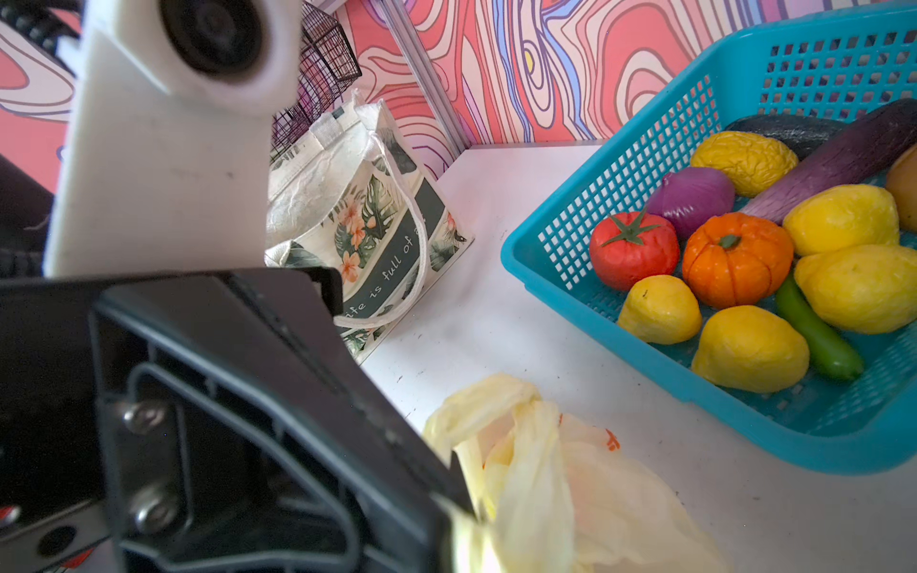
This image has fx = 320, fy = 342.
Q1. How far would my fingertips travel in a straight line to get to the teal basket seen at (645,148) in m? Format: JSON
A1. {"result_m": 0.388}

